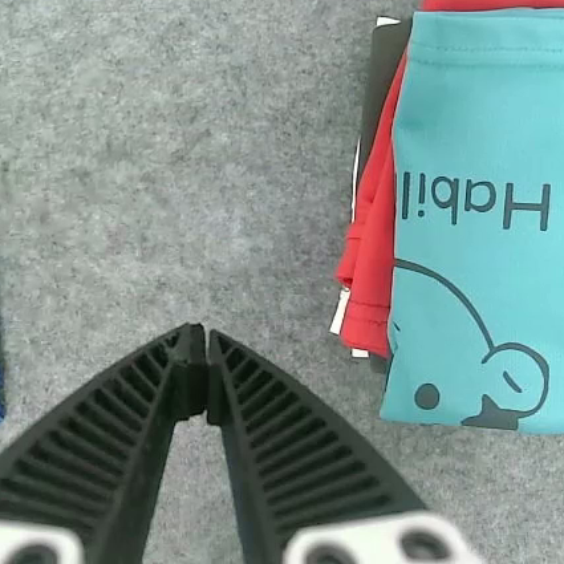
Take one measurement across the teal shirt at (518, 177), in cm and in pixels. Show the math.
True size ≈ 16.0 cm
Edges: (518, 9), (518, 429)
Size in the image = 429 − 9 = 420 px
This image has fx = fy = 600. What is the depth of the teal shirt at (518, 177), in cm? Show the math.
Depth = focal length × true size / size in the image = 600 × 16.0 / 420 = 22.9 cm
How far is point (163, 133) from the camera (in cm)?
30.7
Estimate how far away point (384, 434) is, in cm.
29.7
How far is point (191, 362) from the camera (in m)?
0.12
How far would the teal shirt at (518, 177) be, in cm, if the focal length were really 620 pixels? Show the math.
Depth = focal length × true size / size in the image = 620 × 16.0 / 420 = 23.6 cm
